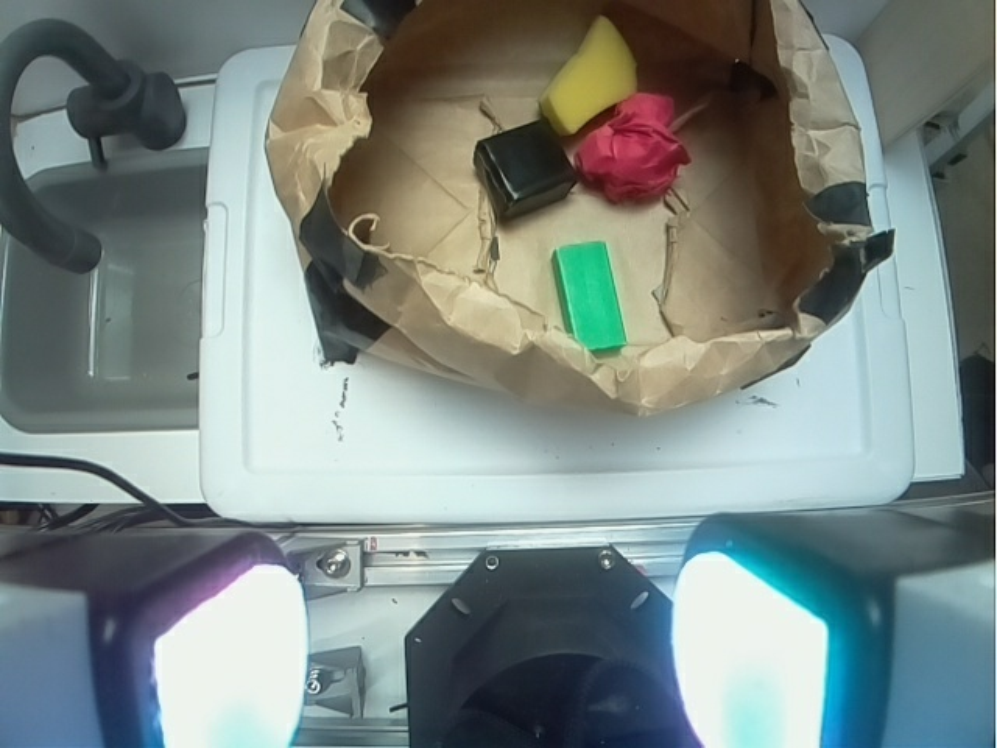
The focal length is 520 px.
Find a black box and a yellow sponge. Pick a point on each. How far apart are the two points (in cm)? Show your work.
Black box: pixel (524, 167), depth ~ 27.9 cm
Yellow sponge: pixel (591, 77), depth ~ 27.7 cm
Difference across the image ~ 6.3 cm
Depth difference = 27.9 - 27.7 = 0.2 cm
Distance = sqrt(difference across the image**2 + depth difference**2) = sqrt(6.3**2 + 0.2**2) = 6.3 cm
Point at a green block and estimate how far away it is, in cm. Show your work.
Pixel: (591, 292)
Edge pixels: (561, 305), (616, 293)
Span in pixels = sqrt((616 - 561)**2 + (305 - 293)**2) = 56 px
Actual span ~ 3.1 cm
Distance = focal length * actual span / span in pixels = 520 * 3.1 / 56 = 28.8 cm
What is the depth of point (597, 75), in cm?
27.7
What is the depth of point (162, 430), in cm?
30.3
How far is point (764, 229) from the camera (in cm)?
29.2
